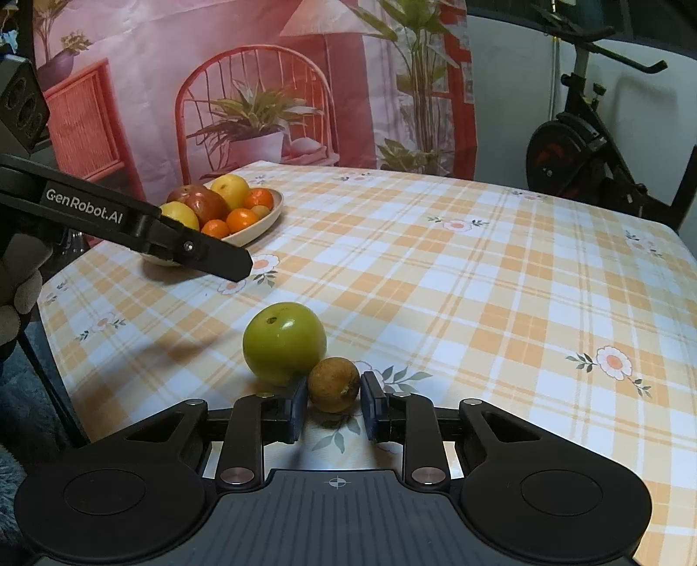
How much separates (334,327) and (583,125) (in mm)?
1286

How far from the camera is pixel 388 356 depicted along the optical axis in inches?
7.80

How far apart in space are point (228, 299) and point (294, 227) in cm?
13.9

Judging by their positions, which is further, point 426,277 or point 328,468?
point 426,277

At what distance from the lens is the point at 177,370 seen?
0.697ft

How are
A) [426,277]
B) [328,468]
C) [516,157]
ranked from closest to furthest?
[328,468] < [426,277] < [516,157]

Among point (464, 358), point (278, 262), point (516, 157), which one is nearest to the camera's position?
point (464, 358)

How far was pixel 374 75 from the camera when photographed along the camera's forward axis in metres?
0.740

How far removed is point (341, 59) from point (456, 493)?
0.935m

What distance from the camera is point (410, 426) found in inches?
3.15

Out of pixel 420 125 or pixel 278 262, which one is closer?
pixel 278 262

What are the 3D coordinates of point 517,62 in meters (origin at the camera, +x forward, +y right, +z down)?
(1.014, 0.857, -1.130)

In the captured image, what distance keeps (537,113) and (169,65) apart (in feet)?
5.103

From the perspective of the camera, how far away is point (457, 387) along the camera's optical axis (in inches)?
6.72

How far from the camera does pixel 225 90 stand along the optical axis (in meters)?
0.642

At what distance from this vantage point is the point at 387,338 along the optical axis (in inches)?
8.32

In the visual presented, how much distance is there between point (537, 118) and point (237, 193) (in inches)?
61.30

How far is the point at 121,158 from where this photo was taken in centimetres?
62.8

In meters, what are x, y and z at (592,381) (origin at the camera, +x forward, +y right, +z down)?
(0.149, 0.160, 0.048)

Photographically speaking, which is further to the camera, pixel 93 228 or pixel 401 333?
pixel 401 333

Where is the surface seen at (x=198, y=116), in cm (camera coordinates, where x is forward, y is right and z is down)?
(65.7, -33.5, -46.6)

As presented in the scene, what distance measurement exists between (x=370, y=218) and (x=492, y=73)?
1.384m

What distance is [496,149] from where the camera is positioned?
130.6 centimetres
